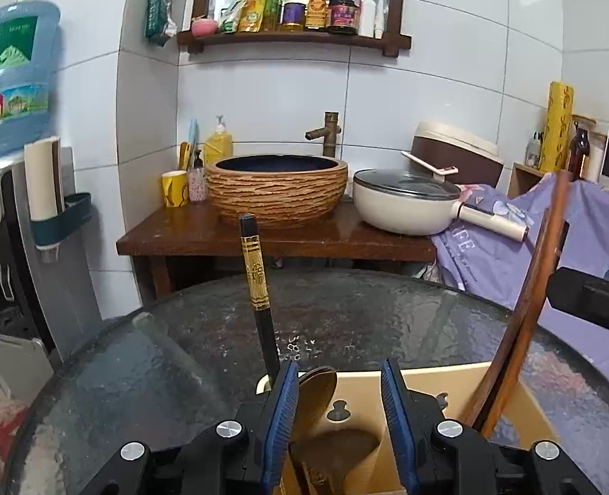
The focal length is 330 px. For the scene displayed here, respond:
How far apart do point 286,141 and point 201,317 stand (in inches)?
31.24

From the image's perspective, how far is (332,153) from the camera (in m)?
1.031

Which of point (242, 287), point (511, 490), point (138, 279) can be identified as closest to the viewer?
point (511, 490)

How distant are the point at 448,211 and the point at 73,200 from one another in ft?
3.033

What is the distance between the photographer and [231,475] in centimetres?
6.2

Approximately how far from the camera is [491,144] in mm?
915

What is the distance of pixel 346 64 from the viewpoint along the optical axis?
99.3 cm

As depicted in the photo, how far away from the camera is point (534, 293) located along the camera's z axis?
5.78 inches

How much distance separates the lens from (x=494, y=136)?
1.064m

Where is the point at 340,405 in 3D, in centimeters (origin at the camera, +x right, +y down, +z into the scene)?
(1.8, 8.4, 16.1)

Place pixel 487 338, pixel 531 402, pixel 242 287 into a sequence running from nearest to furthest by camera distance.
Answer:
pixel 531 402 < pixel 487 338 < pixel 242 287

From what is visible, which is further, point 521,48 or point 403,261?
point 521,48

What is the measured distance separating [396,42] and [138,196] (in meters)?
0.923

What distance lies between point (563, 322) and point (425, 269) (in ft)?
1.192

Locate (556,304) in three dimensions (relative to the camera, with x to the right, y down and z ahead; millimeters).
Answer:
(106, 22, 108)

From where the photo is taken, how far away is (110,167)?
728 mm

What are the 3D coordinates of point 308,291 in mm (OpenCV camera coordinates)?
(7, 73, 541)

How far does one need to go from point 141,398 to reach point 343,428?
0.263 metres

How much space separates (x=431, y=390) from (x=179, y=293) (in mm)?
458

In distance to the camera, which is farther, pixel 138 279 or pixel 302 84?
pixel 302 84

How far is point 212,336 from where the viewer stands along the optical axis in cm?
42.5

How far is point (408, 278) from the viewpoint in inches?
23.18

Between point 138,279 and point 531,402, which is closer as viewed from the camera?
point 531,402
